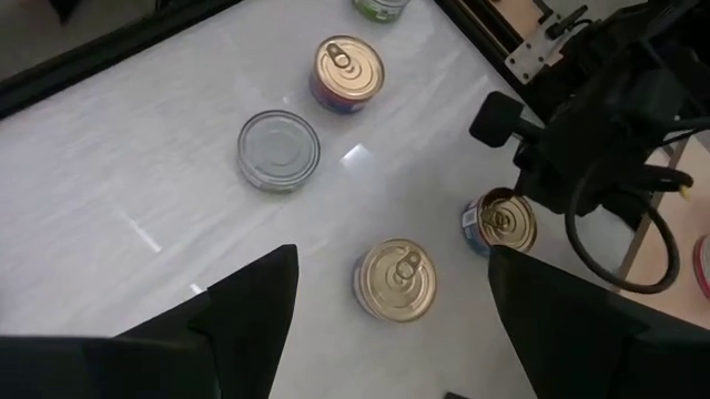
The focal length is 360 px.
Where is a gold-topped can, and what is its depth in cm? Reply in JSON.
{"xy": [348, 68], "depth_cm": 42.5}
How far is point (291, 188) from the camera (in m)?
0.387
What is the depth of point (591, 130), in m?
0.263
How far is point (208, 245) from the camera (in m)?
0.362
